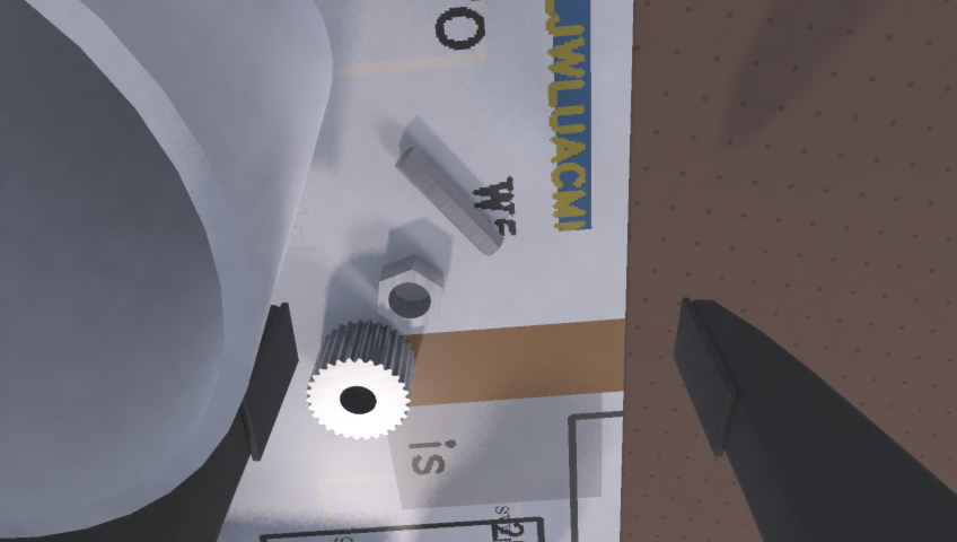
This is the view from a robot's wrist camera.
Left or right of the claw is the gear?
A. right
B. left
B.

Gripper pointing at the nut with under 1 centimeter of offset from its axis?
A. Yes
B. No
B.

lateral delta fingertips to the driver bit
left: 0.8 centimeters

